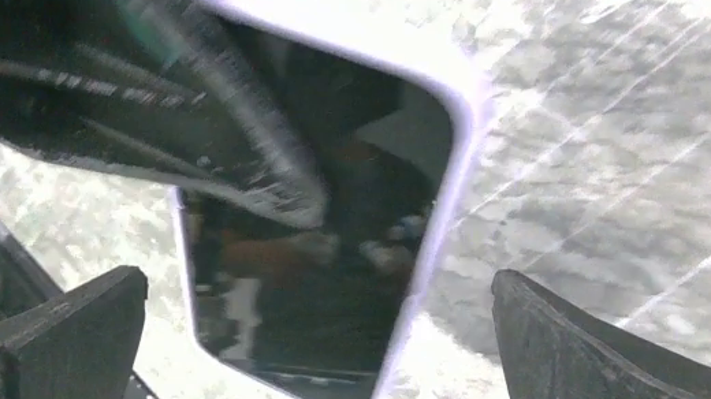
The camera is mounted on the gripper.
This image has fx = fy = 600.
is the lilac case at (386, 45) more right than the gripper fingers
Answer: yep
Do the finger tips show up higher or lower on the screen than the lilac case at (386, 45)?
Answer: lower
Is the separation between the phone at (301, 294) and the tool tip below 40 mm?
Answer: yep
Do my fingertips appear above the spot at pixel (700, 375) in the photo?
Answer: yep
